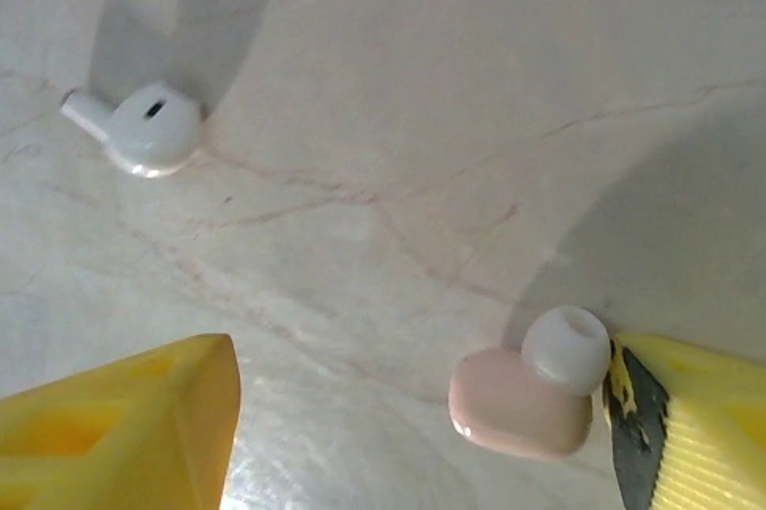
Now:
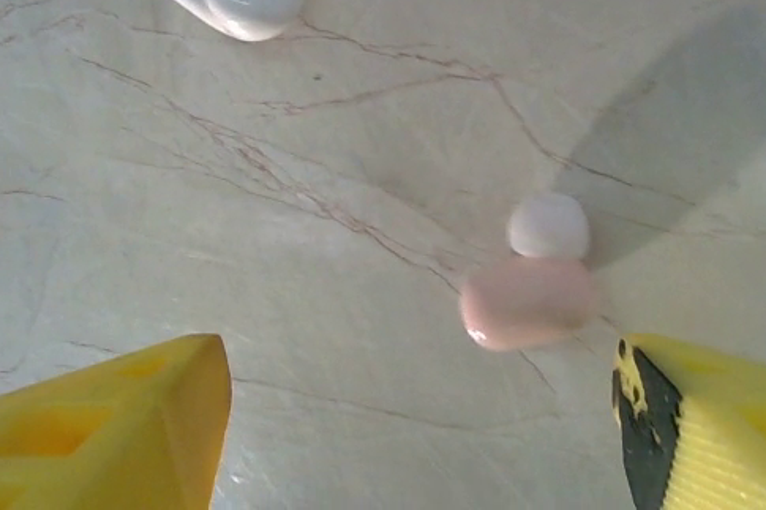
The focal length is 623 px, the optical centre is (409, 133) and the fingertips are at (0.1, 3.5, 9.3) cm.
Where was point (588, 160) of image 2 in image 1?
[469, 277]
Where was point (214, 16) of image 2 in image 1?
[119, 158]
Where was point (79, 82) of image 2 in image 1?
[45, 201]
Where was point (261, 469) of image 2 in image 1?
out of view
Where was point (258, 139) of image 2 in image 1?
[189, 253]
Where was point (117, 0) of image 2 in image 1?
[63, 131]
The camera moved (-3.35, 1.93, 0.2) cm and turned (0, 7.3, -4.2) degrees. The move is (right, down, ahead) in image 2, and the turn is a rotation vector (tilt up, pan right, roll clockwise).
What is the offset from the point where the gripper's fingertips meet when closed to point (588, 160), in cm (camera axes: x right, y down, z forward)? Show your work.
Match in image 1: (469, 277)
Lens distortion: small
Without the rotation = (469, 277) rotated by (0, -7.3, 4.2) degrees = (379, 278)
Disparity in x = 379 - 588 = -209 px
Pixels from centre = 379 - 409 = -30 px
Depth = (focal length · move right - pixels from centre · move ahead) / disparity = (623 · (-3.35) - (-30) · 0.2) / (-209) = (-2087.05 - (-6)) / (-209) = -2081.05 / (-209) = 10.0 cm
Right of the camera = (x - centre x) · depth / focal length = (588 - 409) · 10.0 / 623 = 2.9 cm
Down from the camera = (y - centre y) · depth / focal length = (160 - 133) · 10.0 / 623 = 0.4 cm
From the fingertips = (right, down, depth) - fingertips = (2.9, 0.4, 10.0) - (0.1, 3.5, 9.3) = (2.8, -3.1, 0.7) cm
Would the fingertips close on that exact spot? no
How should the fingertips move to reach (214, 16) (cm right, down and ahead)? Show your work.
Match in image 1: (119, 158)
Lens distortion: small
Without the rotation = (119, 158) rotated by (0, -7.3, 4.2) degrees = (15, 134)
Disparity in x = 15 - 214 = -199 px
Pixels from centre = 15 - 409 = -394 px
Depth = (focal length · move right - pixels from centre · move ahead) / disparity = (623 · (-3.35) - (-394) · 0.2) / (-199) = (-2087.05 - (-78.8)) / (-199) = -2008.25 / (-199) = 10.1 cm
Right of the camera = (x - centre x) · depth / focal length = (214 - 409) · 10.1 / 623 = -3.2 cm
Down from the camera = (y - centre y) · depth / focal length = (16 - 133) · 10.1 / 623 = -1.9 cm
From the fingertips = (right, down, depth) - fingertips = (-3.2, -1.9, 10.1) - (0.1, 3.5, 9.3) = (-3.3, -5.4, 0.8) cm
Would the fingertips close on that exact spot? no
